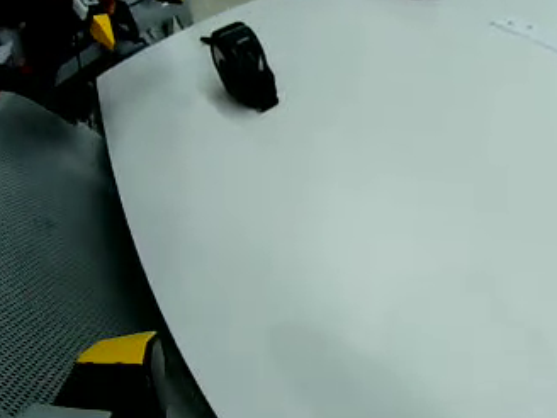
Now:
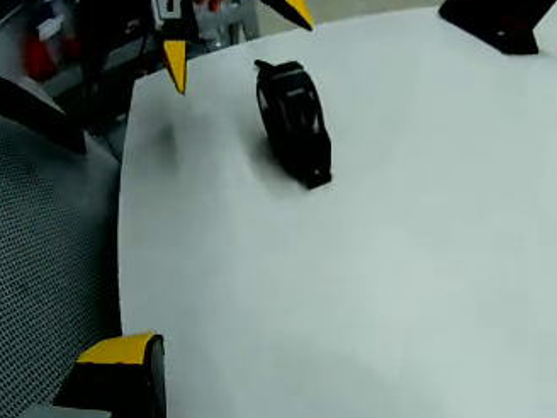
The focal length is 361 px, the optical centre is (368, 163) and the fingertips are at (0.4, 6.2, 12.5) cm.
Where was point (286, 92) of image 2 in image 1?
[235, 42]
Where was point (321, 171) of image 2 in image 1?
[270, 98]
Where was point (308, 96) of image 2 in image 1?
[252, 41]
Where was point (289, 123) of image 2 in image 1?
[240, 63]
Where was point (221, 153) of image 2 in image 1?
[187, 105]
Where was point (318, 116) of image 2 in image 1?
[261, 57]
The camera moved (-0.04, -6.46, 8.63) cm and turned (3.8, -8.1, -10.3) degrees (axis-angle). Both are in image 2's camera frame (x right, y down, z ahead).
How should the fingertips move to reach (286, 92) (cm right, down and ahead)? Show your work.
In image 1: (235, 42)
Lens distortion: too large to triangulate
Estimated depth ≈ 29.3 cm
Right of the camera ≈ -6.9 cm
Down from the camera ≈ -6.0 cm
From the fingertips = (right, down, depth) - fingertips = (-6.9, -6.0, 29.3) - (0.4, 6.2, 12.5) = (-7.3, -12.2, 16.8) cm
Between the fingers? no
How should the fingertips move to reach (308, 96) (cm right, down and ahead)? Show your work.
In image 1: (252, 41)
Lens distortion: too large to triangulate
Estimated depth ≈ 29.8 cm
Right of the camera ≈ -5.1 cm
Down from the camera ≈ -5.7 cm
From the fingertips = (right, down, depth) - fingertips = (-5.1, -5.7, 29.8) - (0.4, 6.2, 12.5) = (-5.5, -11.9, 17.3) cm
Between the fingers? no
